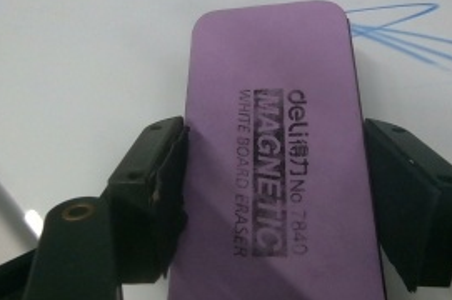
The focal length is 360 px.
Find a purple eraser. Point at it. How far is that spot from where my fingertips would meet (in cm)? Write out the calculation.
Where the fingertips would meet: pixel (264, 156), depth ≈ 11.2 cm
Purple eraser: pixel (277, 267), depth ≈ 7.8 cm
Forward = object depth - fingertip depth = 7.8 - 11.2 = -3.4 cm
Right of the fingertips ≈ 0.0 cm
Down from the fingertips ≈ 2.2 cm
Distance = sqrt(forward^2 + right^2 + down^2) = sqrt((-3.4)^2 + 0.0^2 + 2.2^2) = 4.0 cm
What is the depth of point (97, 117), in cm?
14.5
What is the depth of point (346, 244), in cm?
7.8
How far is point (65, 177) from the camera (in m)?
0.136
